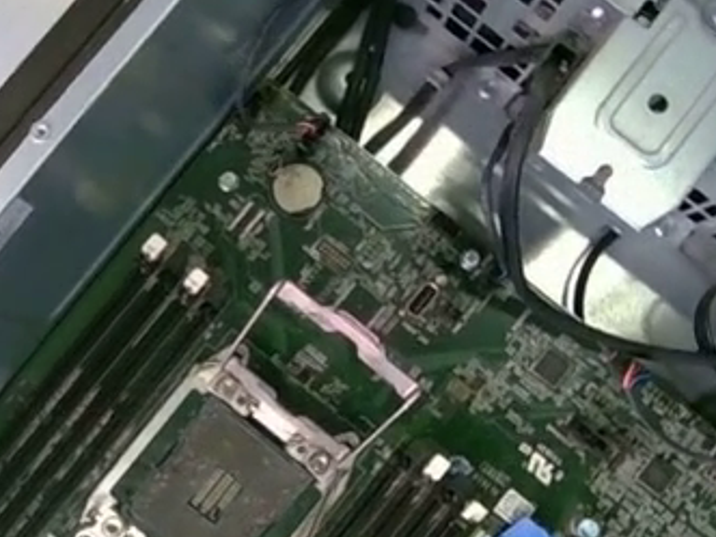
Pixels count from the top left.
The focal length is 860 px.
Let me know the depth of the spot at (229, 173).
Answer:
34.2 centimetres
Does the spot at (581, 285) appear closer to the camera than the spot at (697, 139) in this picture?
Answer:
no
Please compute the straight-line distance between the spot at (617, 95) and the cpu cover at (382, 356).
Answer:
10.8 centimetres
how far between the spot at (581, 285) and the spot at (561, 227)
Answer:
2.9 centimetres
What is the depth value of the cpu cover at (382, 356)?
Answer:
28.3 centimetres
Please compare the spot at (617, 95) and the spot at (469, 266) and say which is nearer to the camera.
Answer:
the spot at (617, 95)
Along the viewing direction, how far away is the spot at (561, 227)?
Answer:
37.2 centimetres
